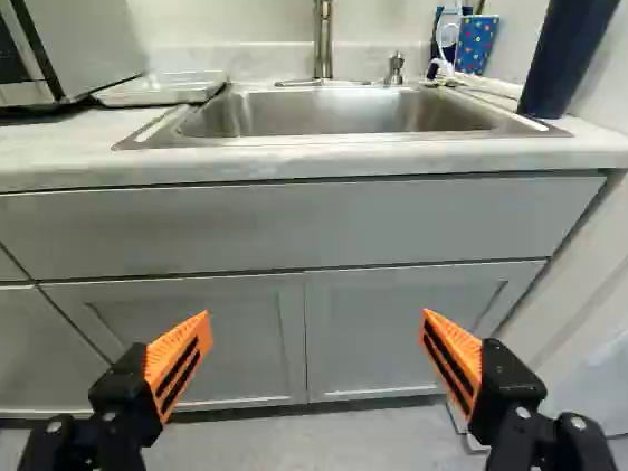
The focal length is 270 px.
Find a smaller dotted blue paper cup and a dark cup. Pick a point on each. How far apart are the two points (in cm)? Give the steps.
Smaller dotted blue paper cup: pixel (477, 31), depth ≈ 61.3 cm
Dark cup: pixel (579, 12), depth ≈ 34.6 cm
Offset across the image ≈ 19.2 cm
Depth offset = 61.3 − 34.6 = 26.7 cm
Straight-line distance = √(offset across the image² + depth offset²) = √(19.2² + 26.7²) = 32.9 cm
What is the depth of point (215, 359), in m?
0.632
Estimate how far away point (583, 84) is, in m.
0.434
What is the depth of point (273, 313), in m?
0.535
